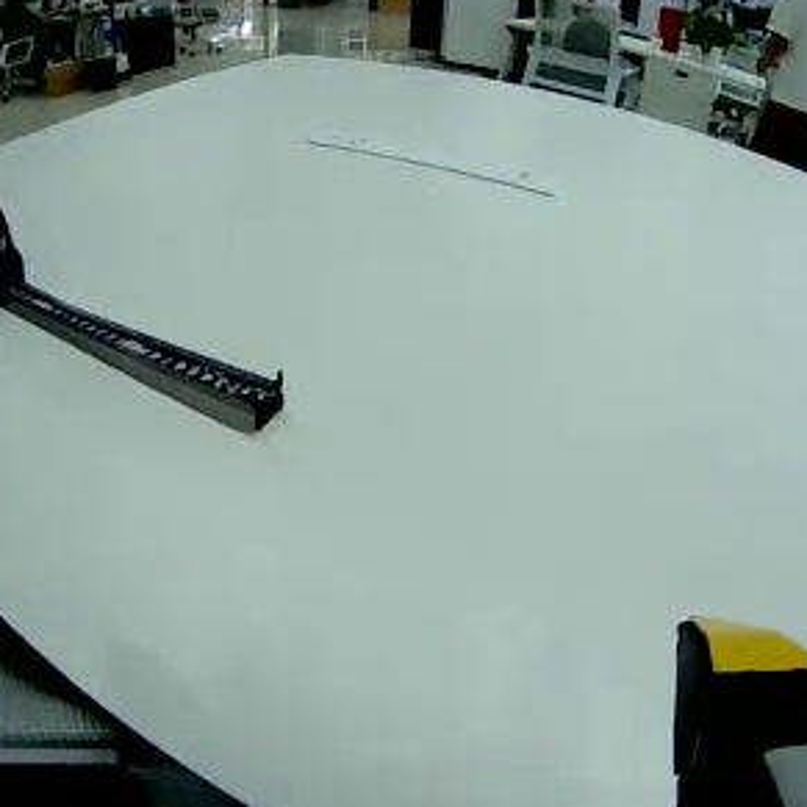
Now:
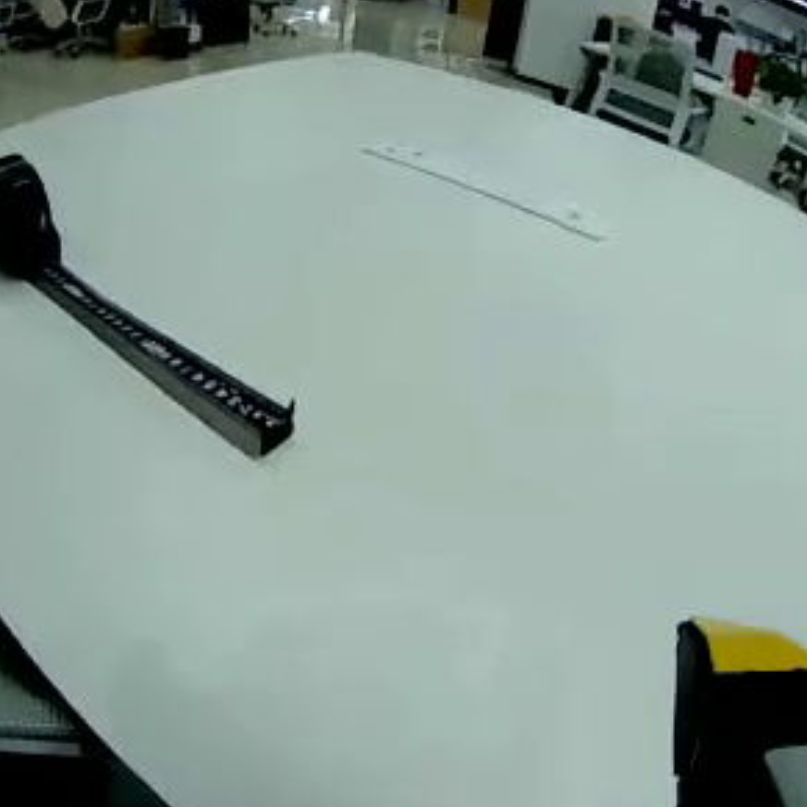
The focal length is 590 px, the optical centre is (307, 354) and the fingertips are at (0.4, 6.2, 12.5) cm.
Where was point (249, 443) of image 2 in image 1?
[241, 420]
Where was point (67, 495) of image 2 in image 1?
[61, 495]
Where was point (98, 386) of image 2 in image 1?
[76, 390]
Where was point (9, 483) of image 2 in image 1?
[0, 493]
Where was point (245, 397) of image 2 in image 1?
[231, 377]
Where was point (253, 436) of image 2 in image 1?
[245, 413]
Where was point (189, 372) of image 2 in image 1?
[171, 363]
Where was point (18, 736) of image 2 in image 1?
[46, 744]
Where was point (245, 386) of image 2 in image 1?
[229, 367]
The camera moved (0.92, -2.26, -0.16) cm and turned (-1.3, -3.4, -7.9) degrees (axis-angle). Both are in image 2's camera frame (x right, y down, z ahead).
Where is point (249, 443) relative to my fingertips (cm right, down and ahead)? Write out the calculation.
Same point in image 1: (241, 420)
Lens distortion: small
With the camera's turn undone = (241, 420) rotated by (1.3, 3.4, 7.9) degrees = (269, 399)
Disparity in y = 399 - 443 = -44 px
Pixels from centre = 399 - 354 = 45 px
Depth = (focal length · move down - pixels from centre · move ahead) / disparity = (590 · (-2.26) - 45 · (-0.16)) / (-44) = (-1333.4 - (-7.2)) / (-44) = -1326.2 / (-44) = 30.1 cm
Right of the camera = (x - centre x) · depth / focal length = (249 - 307) · 30.1 / 590 = -3.0 cm
Down from the camera = (y - centre y) · depth / focal length = (443 - 354) · 30.1 / 590 = 4.5 cm
From the fingertips = (right, down, depth) - fingertips = (-3.0, 4.5, 30.1) - (0.4, 6.2, 12.5) = (-3.4, -1.7, 17.6) cm
Between the fingers? no
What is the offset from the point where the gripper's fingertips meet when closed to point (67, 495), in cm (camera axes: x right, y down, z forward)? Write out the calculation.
Same point in image 1: (61, 495)
Lens distortion: significant, but it mostly cancels in the depth
With the camera's turn undone = (61, 495) rotated by (1.3, 3.4, 7.9) degrees = (87, 446)
Disparity in y = 446 - 495 = -49 px
Pixels from centre = 446 - 354 = 92 px
Depth = (focal length · move down - pixels from centre · move ahead) / disparity = (590 · (-2.26) - 92 · (-0.16)) / (-49) = (-1333.4 - (-14.72)) / (-49) = -1318.68 / (-49) = 26.9 cm
Right of the camera ≈ -11.9 cm
Down from the camera ≈ 6.9 cm
From the fingertips = (right, down, depth) - fingertips = (-11.9, 6.9, 26.9) - (0.4, 6.2, 12.5) = (-12.3, 0.7, 14.4) cm
Between the fingers? no
